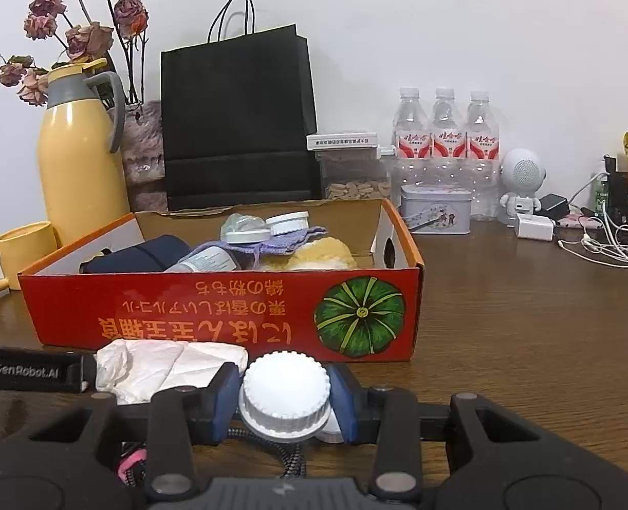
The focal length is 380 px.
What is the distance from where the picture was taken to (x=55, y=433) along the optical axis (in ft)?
0.21

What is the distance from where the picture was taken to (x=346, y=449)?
184mm

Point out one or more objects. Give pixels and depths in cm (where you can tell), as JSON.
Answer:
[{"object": "box", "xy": [210, 325], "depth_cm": 25.6}, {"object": "tin", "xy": [436, 210], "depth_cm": 54.5}, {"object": "ribbed white lid", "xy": [284, 390], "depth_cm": 13.4}, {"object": "black braided cable", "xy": [295, 461]}]

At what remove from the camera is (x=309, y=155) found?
22.52 inches

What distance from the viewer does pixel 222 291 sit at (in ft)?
0.80

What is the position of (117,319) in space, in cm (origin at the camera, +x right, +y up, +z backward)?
(-14.9, -4.8, -26.2)

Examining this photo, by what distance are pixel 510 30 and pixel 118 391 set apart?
773 mm

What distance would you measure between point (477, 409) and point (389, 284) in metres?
0.15

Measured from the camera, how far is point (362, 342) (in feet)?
0.82

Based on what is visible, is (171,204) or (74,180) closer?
(74,180)

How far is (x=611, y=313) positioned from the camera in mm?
291

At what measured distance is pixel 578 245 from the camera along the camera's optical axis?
1.572 feet

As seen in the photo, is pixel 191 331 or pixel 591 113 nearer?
pixel 191 331

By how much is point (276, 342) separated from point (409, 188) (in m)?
0.39

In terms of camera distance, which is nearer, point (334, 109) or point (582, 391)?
point (582, 391)

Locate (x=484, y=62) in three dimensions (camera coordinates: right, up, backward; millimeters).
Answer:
(310, 346, -578)

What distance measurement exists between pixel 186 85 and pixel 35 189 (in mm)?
575

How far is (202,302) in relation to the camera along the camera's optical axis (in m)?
0.25
